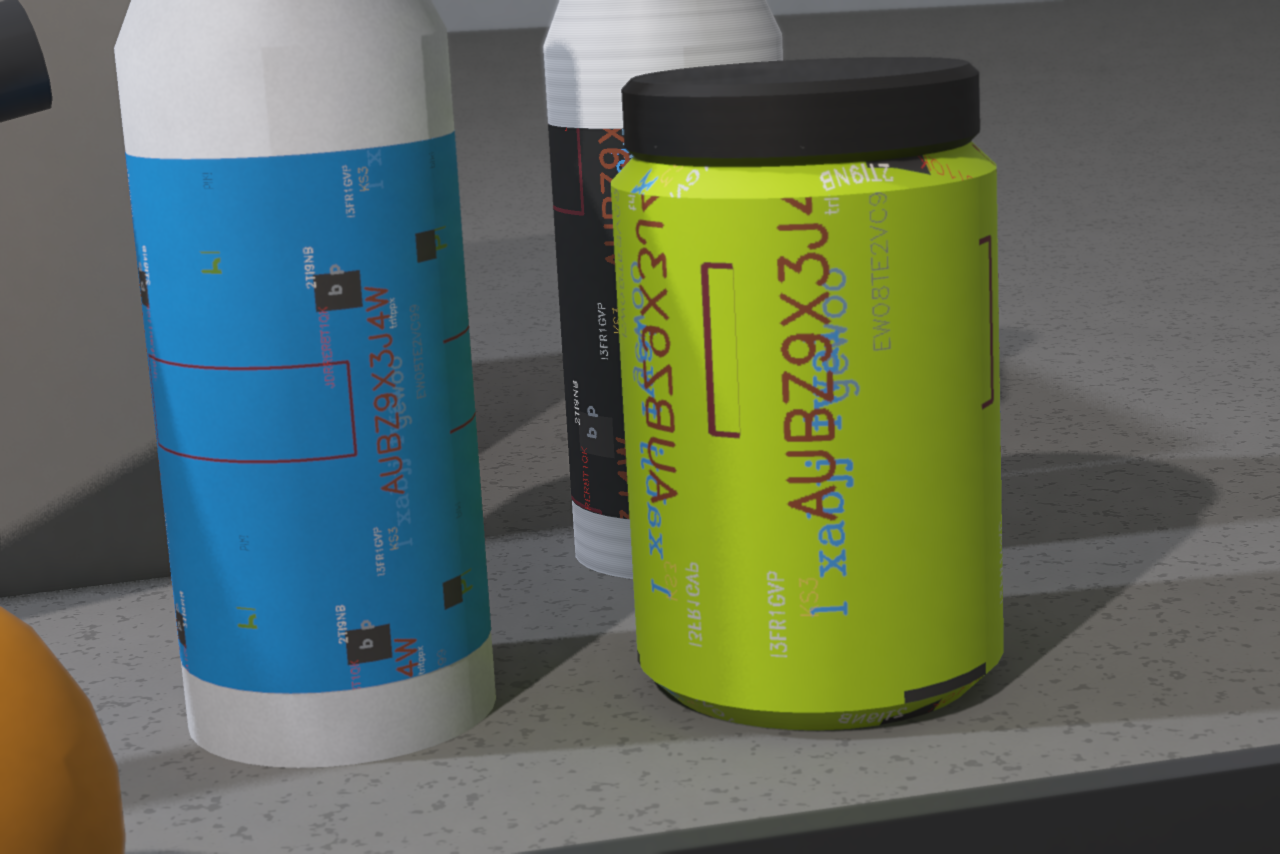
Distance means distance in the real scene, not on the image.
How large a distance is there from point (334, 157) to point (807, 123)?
8.5cm

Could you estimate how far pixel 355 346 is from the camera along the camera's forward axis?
0.384 meters

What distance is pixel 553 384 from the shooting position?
73.2 cm

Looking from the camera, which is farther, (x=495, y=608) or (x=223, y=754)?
(x=495, y=608)

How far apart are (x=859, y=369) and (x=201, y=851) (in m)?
0.145

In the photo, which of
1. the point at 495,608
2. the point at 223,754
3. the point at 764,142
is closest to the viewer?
the point at 764,142

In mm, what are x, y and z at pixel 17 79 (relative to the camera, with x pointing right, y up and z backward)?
(-116, 65, -392)

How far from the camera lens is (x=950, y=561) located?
398mm

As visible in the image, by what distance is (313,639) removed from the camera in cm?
39.3

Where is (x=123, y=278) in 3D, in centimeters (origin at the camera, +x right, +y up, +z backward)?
(-12.6, 3.6, -51.0)

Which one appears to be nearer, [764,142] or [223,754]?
[764,142]

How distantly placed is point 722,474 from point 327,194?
89 millimetres

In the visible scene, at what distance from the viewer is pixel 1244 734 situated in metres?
0.391

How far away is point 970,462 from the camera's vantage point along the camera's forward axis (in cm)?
39.9

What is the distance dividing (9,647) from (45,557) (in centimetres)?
25.8

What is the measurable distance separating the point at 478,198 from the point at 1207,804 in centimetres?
101.0

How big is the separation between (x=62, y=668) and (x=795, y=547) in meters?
0.152

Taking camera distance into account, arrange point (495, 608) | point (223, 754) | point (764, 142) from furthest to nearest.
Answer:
point (495, 608), point (223, 754), point (764, 142)

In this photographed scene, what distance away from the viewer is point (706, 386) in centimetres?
38.9

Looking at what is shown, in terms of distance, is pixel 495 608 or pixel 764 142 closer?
pixel 764 142

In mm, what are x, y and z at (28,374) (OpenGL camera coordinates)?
(-149, 13, -509)

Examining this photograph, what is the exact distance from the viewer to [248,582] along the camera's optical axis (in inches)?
15.46

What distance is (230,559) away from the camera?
0.393 meters
